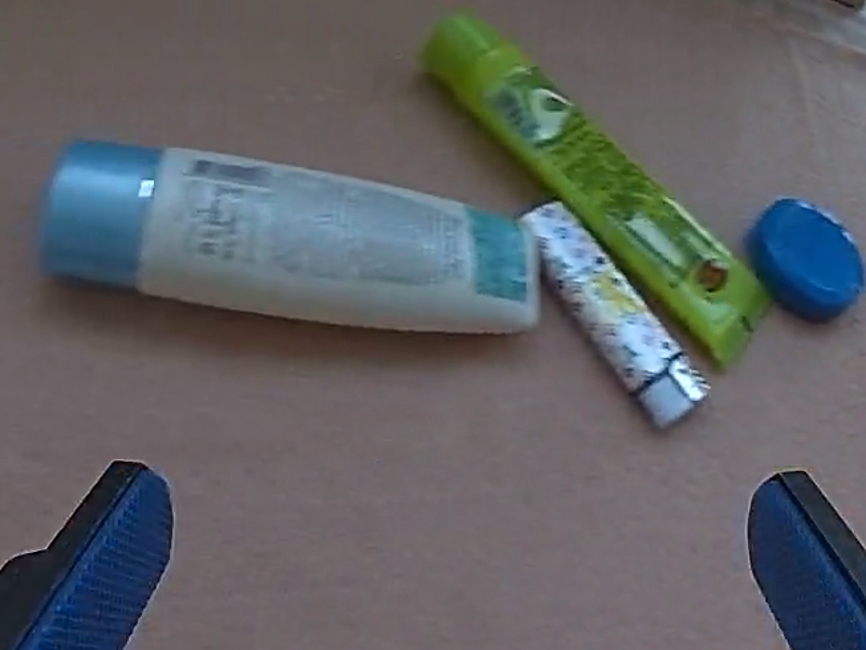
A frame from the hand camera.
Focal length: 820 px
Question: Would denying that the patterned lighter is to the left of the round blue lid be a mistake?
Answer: Yes.

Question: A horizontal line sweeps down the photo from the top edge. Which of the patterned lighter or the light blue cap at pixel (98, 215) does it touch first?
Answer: The light blue cap.

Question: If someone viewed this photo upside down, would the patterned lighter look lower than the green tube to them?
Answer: No.

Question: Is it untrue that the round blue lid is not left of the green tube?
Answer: No.

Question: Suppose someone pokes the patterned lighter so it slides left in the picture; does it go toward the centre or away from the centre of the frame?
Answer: Toward the centre.

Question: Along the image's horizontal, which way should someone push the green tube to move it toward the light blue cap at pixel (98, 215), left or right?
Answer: Left.

